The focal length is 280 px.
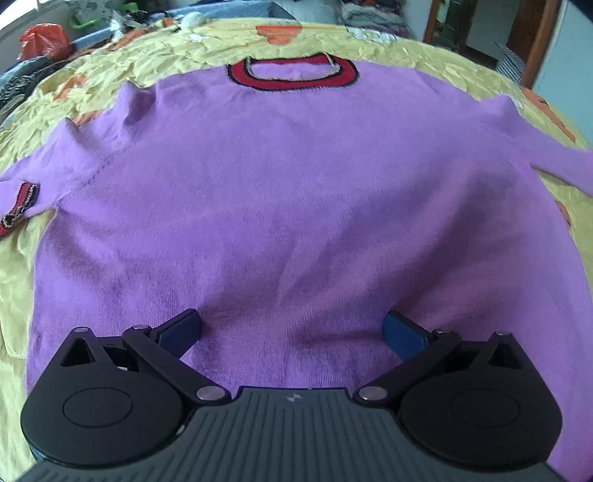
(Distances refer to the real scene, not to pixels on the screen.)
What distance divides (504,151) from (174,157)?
330 mm

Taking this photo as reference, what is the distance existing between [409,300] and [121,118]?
318 mm

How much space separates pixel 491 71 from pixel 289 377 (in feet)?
2.285

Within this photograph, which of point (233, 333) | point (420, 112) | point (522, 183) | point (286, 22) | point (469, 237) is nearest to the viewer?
point (233, 333)

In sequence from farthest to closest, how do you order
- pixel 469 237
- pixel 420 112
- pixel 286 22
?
1. pixel 286 22
2. pixel 420 112
3. pixel 469 237

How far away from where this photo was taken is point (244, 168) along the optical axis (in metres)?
0.196

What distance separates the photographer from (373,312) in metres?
0.143

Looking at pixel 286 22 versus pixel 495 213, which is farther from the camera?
pixel 286 22

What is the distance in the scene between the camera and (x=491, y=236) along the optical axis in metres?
0.171

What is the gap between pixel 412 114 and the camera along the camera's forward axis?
0.248 meters

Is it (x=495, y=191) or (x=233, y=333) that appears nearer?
(x=233, y=333)

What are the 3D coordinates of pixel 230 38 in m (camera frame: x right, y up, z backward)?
(-0.116, 0.382, -0.384)

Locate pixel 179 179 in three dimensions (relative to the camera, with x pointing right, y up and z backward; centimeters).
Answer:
(-8.6, 5.2, -19.0)

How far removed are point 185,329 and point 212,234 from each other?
67mm

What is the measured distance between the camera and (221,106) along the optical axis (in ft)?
0.805

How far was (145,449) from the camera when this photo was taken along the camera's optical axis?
1.45 inches

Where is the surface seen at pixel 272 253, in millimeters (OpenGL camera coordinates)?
(-13, -3, -163)

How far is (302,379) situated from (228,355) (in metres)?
0.040

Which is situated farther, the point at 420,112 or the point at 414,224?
the point at 420,112

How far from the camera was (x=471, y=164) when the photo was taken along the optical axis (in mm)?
208

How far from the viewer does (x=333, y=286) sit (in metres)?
0.151

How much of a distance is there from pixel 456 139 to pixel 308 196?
178 millimetres

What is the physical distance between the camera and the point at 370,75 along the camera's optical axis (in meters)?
0.298
